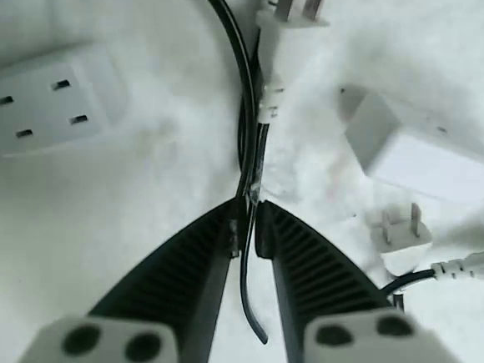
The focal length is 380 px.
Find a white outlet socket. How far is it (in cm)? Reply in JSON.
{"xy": [53, 100], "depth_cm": 12.5}
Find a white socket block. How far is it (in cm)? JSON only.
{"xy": [416, 157], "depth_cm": 11.8}
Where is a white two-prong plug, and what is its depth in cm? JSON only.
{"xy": [293, 0], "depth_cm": 11.6}
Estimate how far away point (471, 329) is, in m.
0.20
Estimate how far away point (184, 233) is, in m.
0.11
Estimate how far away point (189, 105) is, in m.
0.14
